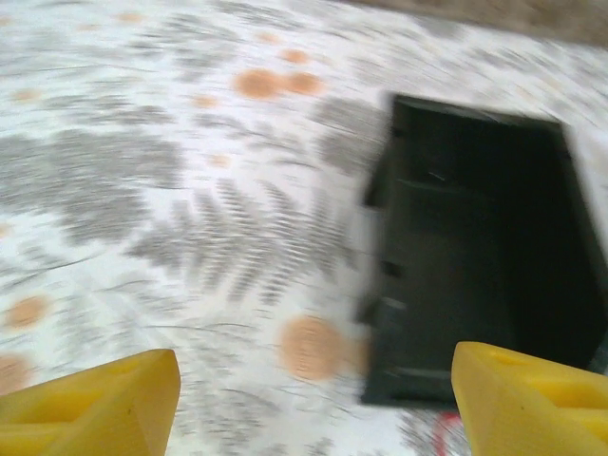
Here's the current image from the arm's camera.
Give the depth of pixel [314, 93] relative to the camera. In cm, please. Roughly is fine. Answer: 34
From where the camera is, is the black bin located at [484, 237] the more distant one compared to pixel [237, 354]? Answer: Yep
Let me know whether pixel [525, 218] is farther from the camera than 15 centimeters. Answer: Yep
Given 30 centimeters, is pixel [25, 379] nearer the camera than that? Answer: Yep
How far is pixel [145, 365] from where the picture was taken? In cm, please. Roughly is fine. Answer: 8
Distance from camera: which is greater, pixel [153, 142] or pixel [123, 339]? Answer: pixel [153, 142]
